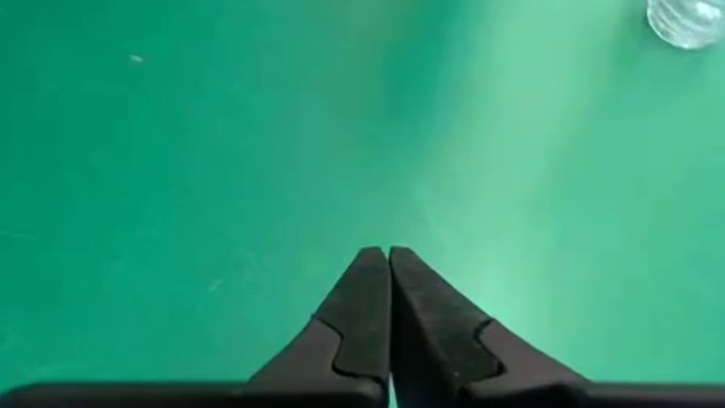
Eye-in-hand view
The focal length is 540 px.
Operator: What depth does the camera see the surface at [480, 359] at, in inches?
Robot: 2.5 inches.
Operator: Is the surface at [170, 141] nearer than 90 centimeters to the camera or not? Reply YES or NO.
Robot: YES.
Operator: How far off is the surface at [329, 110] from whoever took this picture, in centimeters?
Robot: 39.6 centimeters.
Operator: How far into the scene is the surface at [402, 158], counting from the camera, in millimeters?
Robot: 384 millimeters.
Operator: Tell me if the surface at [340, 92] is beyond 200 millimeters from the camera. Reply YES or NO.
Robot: YES.
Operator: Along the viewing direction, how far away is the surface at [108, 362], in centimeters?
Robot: 33.7 centimeters.
